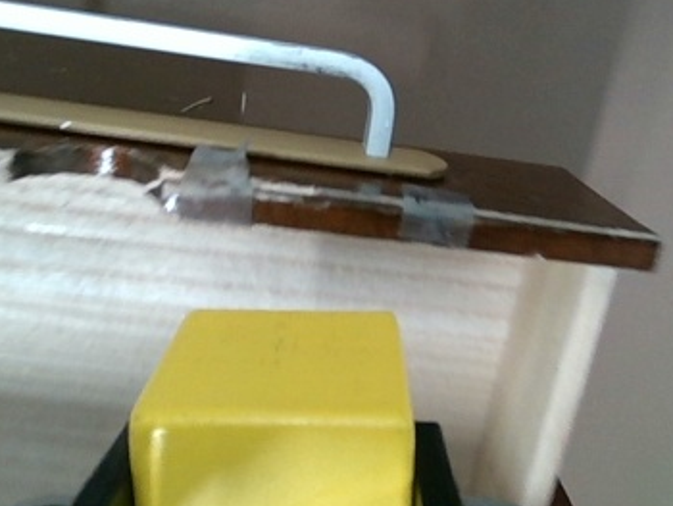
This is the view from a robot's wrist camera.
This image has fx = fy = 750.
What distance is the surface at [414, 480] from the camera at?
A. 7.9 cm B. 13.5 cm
B.
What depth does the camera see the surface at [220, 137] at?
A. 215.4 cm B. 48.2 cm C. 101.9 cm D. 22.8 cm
D.
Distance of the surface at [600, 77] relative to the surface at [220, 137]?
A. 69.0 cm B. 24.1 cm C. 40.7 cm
B.
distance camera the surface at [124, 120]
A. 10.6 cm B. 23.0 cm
B.
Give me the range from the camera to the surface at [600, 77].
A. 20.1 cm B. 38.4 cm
B.
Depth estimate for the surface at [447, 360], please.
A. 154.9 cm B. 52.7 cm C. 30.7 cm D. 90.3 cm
C.
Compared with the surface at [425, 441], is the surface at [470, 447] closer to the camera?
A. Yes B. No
B.
